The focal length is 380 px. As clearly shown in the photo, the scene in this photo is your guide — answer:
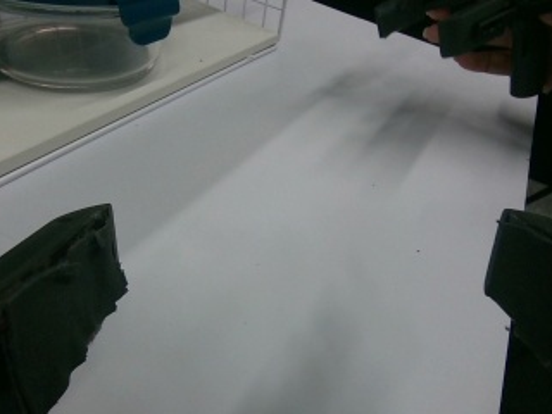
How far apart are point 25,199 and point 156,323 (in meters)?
0.107

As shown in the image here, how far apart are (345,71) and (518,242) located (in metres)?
0.353

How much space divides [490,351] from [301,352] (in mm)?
97

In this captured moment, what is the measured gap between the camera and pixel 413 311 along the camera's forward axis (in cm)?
19.6

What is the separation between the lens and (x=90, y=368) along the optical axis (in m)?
0.147

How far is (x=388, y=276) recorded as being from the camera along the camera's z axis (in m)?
0.209

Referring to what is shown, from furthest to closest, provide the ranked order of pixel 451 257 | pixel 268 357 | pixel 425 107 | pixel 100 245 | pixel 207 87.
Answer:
1. pixel 425 107
2. pixel 207 87
3. pixel 451 257
4. pixel 268 357
5. pixel 100 245

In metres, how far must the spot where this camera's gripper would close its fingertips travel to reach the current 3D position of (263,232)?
0.104

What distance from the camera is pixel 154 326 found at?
0.539 ft

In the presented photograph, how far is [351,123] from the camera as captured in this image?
32.4 cm

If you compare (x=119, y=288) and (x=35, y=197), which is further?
(x=35, y=197)

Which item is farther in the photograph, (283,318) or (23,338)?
(283,318)

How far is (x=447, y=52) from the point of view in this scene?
234mm

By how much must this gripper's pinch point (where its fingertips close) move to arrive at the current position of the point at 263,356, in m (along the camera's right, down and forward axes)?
(-0.013, 0.058, 0.051)

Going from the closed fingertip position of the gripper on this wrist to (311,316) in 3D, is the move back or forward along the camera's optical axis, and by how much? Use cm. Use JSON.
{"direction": "forward", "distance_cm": 6.9}

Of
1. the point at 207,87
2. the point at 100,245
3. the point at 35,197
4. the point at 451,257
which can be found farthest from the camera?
the point at 207,87

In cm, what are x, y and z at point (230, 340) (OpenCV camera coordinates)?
(-2.1, 6.0, 16.7)

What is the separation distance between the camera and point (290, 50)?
16.18 inches

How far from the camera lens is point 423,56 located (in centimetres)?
47.6

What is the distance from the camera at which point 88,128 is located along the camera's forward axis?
0.242m

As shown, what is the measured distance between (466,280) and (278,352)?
4.83 inches

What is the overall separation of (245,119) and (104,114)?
104 millimetres

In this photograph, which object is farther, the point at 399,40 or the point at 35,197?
the point at 399,40

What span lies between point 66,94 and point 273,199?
16.2 cm

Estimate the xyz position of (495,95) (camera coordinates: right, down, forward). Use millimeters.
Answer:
(248, -126, 426)

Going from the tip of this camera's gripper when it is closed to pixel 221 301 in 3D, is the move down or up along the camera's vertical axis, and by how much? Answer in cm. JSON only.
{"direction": "down", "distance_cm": 3.8}

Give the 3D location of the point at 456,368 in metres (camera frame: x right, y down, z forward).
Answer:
(0.085, 0.076, 0.177)
